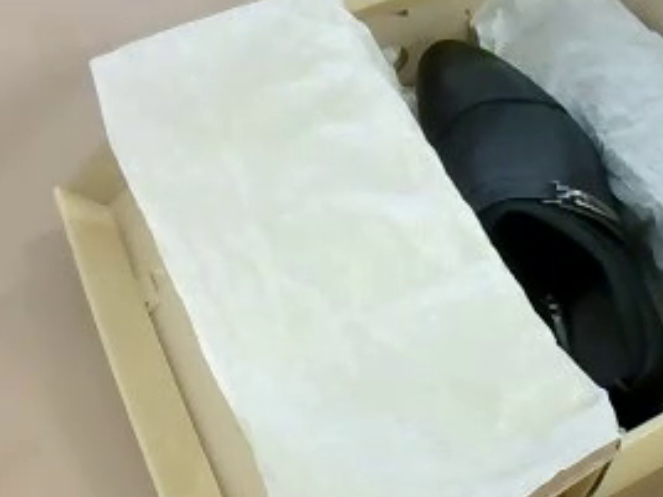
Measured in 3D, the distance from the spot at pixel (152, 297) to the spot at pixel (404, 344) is 241 millimeters.
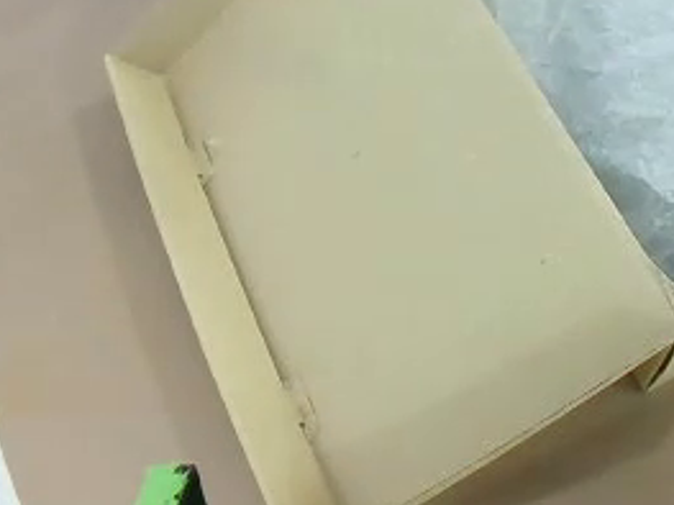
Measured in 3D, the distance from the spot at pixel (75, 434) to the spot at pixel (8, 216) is 168 millimeters.
